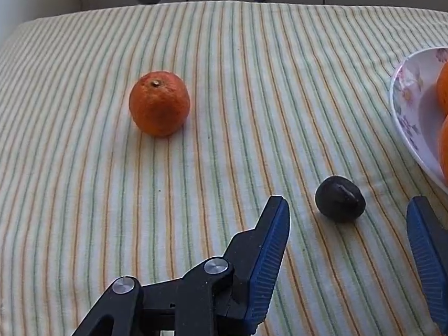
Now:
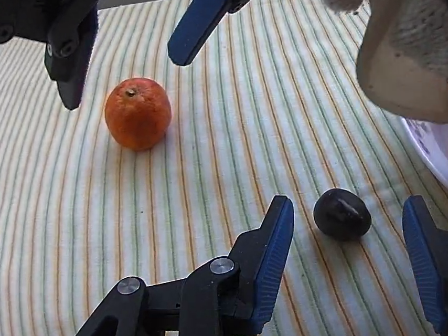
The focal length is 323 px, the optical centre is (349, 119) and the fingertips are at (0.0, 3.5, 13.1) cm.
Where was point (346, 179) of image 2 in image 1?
[344, 170]
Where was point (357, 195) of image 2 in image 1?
[353, 183]
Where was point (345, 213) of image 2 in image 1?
[343, 196]
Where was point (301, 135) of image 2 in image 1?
[305, 130]
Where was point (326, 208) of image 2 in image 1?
[326, 193]
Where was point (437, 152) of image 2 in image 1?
[425, 149]
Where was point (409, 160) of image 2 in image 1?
[401, 157]
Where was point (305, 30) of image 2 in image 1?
[311, 39]
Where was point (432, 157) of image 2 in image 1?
[420, 154]
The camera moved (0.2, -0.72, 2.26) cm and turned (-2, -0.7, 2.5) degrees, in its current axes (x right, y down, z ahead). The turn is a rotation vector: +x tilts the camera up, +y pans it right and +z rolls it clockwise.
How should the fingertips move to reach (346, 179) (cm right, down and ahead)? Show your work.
Match in image 1: (344, 170)
Lens distortion: small
Without the rotation = (344, 170) rotated by (2, 0.7, -2.5) degrees = (350, 159)
Parallax in y = 159 − 179 = -20 px
Pixels from centre = 159 − 119 = 40 px
Depth = (focal length × move down − pixels from centre × move ahead) / parallax = (323 × (-0.72) − 40 × 2.26) / (-20) = (-232.56 − 90.4) / (-20) = -322.96 / (-20) = 16.1 cm
Right of the camera = (x − centre x) × depth / focal length = (346 − 349) × 16.1 / 323 = -0.1 cm
Down from the camera = (y − centre y) × depth / focal length = (179 − 119) × 16.1 / 323 = 3.0 cm
From the fingertips = (right, down, depth) − fingertips = (-0.1, 3.0, 16.1) − (0.0, 3.5, 13.1) = (-0.1, -0.5, 3.0) cm
Between the fingers? no
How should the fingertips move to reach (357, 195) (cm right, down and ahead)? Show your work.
Match in image 1: (353, 183)
Lens distortion: small
Without the rotation = (353, 183) rotated by (2, 0.7, -2.5) degrees = (359, 171)
Parallax in y = 171 − 195 = -24 px
Pixels from centre = 171 − 119 = 52 px
Depth = (focal length × move down − pixels from centre × move ahead) / parallax = (323 × (-0.72) − 52 × 2.26) / (-24) = (-232.56 − 117.52) / (-24) = -350.08 / (-24) = 14.6 cm
Right of the camera = (x − centre x) × depth / focal length = (357 − 349) × 14.6 / 323 = 0.4 cm
Down from the camera = (y − centre y) × depth / focal length = (195 − 119) × 14.6 / 323 = 3.4 cm
From the fingertips = (right, down, depth) − fingertips = (0.4, 3.4, 14.6) − (0.0, 3.5, 13.1) = (0.4, -0.1, 1.5) cm
Between the fingers? maybe
